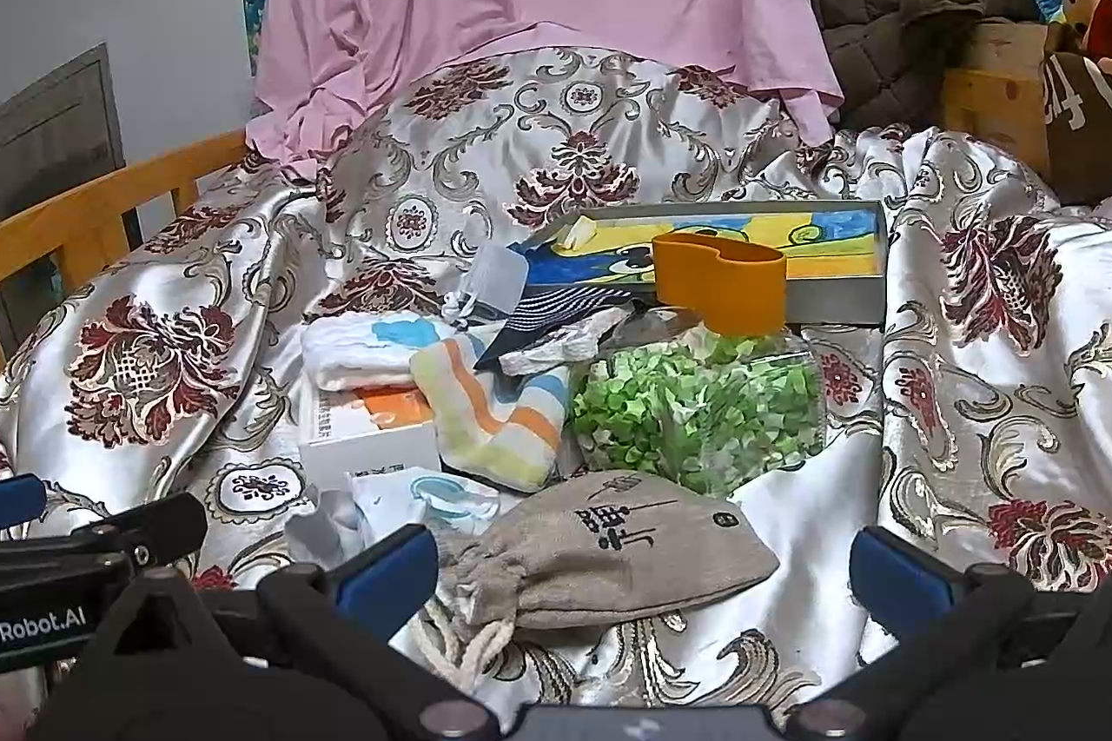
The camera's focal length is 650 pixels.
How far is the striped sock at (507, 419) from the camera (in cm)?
36.1
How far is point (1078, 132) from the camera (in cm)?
46.9
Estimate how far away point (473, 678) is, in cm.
22.8
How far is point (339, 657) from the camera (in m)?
0.065
